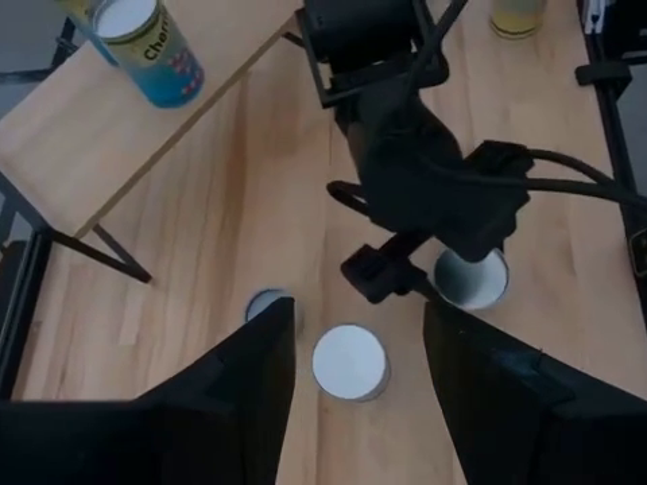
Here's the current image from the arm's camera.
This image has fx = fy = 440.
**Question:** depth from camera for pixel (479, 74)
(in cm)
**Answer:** 57.9

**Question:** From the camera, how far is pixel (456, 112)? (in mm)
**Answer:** 566

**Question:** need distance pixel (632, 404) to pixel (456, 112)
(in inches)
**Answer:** 21.9

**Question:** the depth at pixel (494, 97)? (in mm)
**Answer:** 564

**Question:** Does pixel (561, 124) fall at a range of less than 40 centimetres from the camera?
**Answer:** no

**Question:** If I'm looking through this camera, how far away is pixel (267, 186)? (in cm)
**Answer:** 57.6

